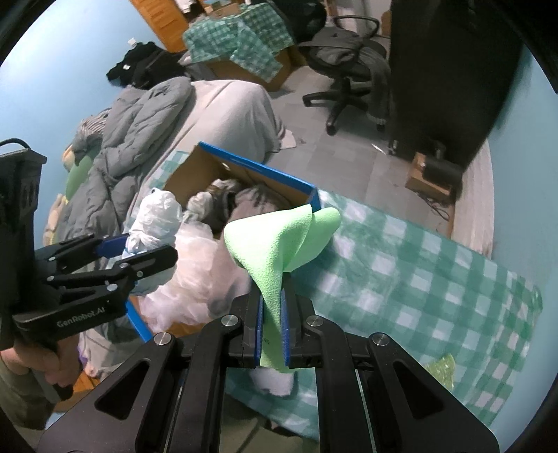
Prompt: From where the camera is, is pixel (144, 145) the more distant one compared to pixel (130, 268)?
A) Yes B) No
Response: A)

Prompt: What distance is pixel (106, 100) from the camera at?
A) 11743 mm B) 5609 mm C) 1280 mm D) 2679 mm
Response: C)

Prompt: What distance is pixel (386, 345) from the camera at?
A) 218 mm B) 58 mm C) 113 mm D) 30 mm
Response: B)

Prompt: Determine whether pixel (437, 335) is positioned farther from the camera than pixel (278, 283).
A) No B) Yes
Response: B)

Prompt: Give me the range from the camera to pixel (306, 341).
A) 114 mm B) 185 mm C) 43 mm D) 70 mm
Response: D)

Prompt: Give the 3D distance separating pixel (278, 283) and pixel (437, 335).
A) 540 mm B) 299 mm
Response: B)

